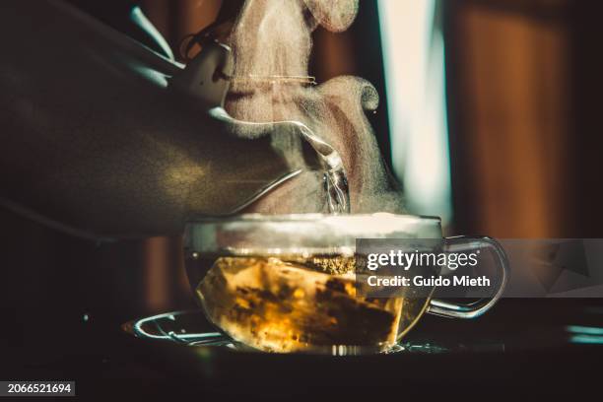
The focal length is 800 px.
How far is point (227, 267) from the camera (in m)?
0.30
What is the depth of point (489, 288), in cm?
31.7
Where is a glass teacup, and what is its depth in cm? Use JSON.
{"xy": [312, 279], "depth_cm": 28.7}
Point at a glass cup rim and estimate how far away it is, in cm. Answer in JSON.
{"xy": [302, 233], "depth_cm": 29.1}
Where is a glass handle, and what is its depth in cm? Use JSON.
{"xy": [482, 302], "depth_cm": 31.5}
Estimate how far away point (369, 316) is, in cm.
29.2
